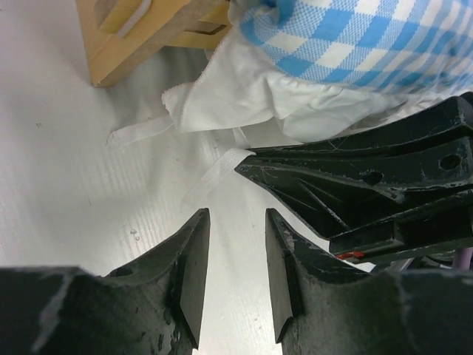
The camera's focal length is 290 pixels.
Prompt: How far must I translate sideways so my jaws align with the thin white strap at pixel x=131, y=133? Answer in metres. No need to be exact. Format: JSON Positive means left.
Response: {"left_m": 0.07}

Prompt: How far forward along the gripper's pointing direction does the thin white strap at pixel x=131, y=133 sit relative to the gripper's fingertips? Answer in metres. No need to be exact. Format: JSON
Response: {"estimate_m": 0.06}

